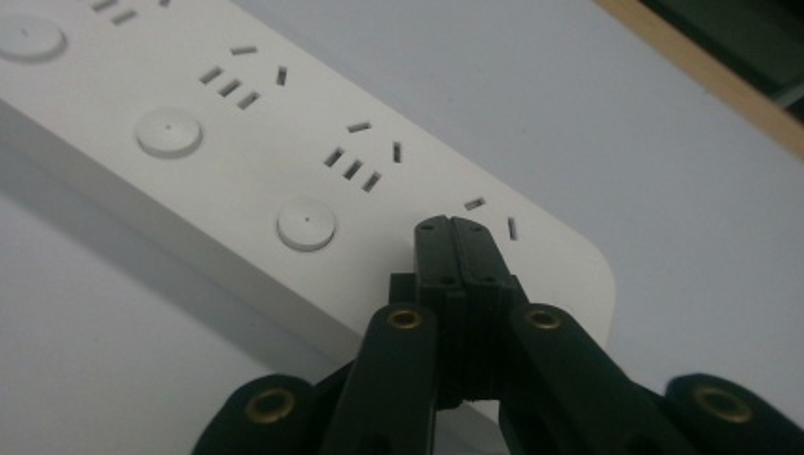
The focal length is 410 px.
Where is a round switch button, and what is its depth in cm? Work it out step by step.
Position in the image: (306, 222)
Opposite edges: (277, 225), (334, 225)
Span in pixels = 334 − 277 = 57 px
Real span ≈ 1.4 cm
Distance from the camera = focal length × real span / span in pixels = 410 × 1.4 / 57 = 10.1 cm
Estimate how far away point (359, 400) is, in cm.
5.3
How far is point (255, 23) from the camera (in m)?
0.133
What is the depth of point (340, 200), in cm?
11.3
